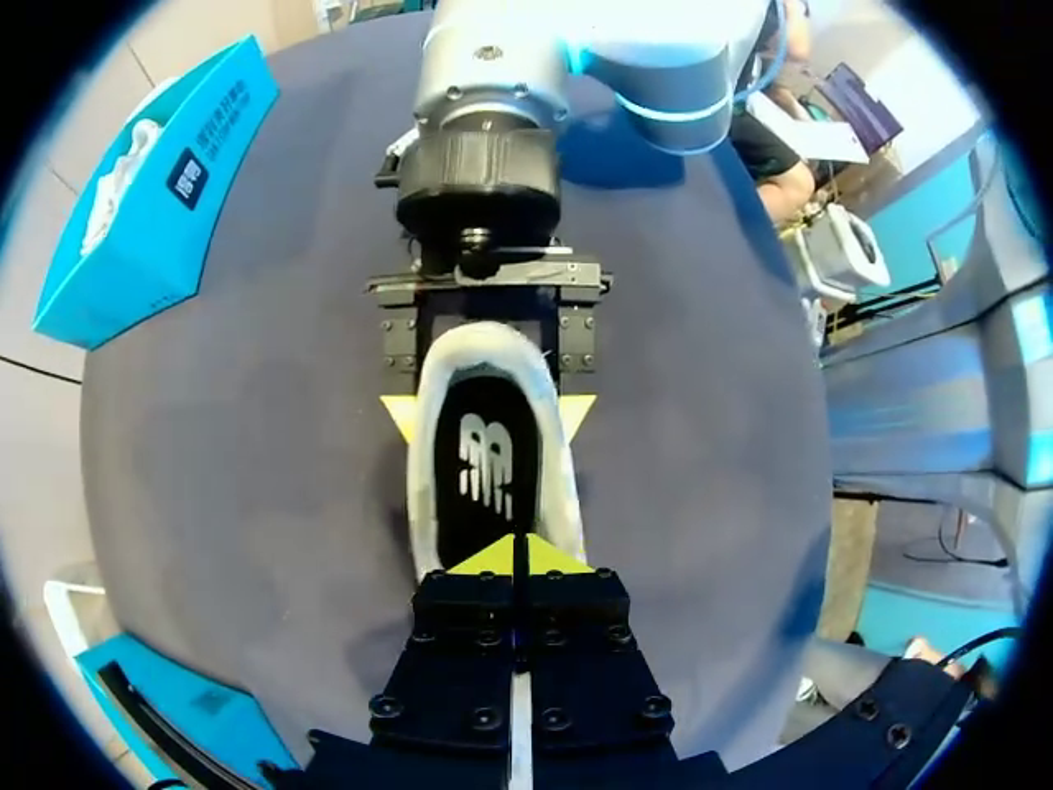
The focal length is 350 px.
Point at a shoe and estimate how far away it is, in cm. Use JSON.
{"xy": [491, 464], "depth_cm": 19.2}
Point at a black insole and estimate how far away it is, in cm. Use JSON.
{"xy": [487, 428], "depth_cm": 19.3}
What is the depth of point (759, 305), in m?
0.278
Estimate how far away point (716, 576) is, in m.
0.237
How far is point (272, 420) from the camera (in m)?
0.215
